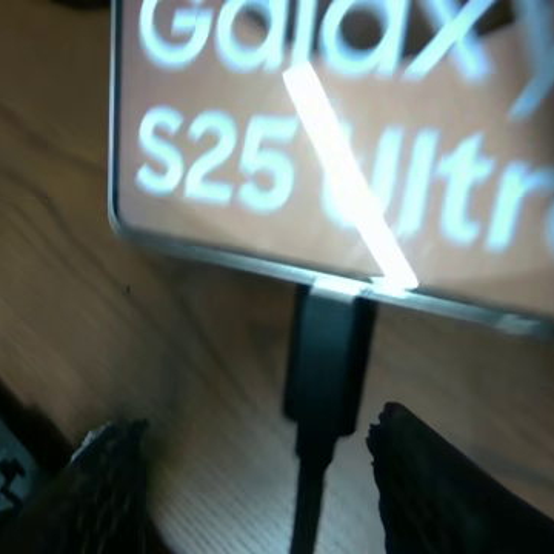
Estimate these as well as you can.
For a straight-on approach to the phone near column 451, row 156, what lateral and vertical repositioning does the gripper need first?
2 cm right; 6 cm up
